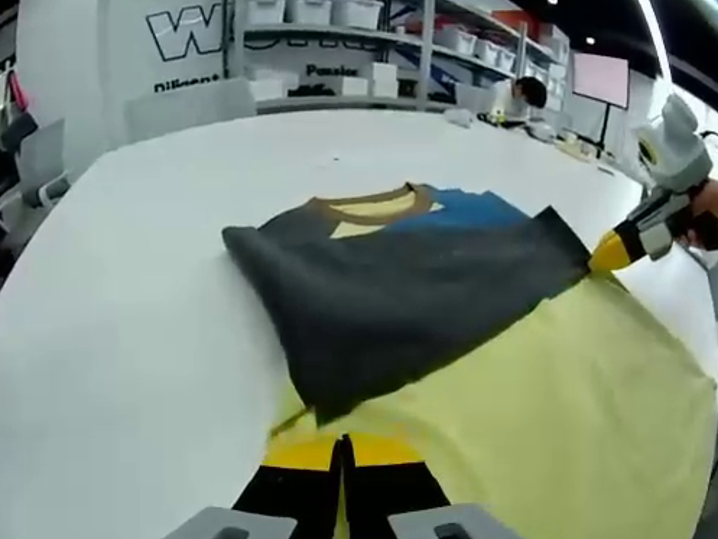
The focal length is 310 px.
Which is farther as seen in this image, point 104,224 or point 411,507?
point 104,224

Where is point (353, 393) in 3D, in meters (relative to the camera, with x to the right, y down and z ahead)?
(-0.002, 0.056, 0.131)

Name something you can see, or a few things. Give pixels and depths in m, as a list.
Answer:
- white table (110, 357): 0.135 m
- T-shirt (413, 292): 0.193 m
- yellow template sheet (572, 429): 0.120 m

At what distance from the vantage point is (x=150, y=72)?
61.98 inches

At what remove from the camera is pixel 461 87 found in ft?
6.511

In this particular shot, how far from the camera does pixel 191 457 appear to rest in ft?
0.333

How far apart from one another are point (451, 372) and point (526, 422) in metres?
0.051

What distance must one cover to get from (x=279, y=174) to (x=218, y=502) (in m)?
0.369

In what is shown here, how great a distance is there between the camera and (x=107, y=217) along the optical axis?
0.929 feet

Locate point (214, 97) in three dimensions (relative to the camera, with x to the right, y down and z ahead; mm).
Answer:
(-463, -592, 827)

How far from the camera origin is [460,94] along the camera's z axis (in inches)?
79.64

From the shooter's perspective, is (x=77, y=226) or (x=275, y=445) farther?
(x=77, y=226)

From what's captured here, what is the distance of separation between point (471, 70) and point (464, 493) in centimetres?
423.2

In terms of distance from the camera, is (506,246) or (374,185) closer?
(506,246)

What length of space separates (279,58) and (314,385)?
2793mm

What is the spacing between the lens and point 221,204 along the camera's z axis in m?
0.301

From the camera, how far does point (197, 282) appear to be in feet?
0.647

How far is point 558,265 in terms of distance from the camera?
0.804 ft
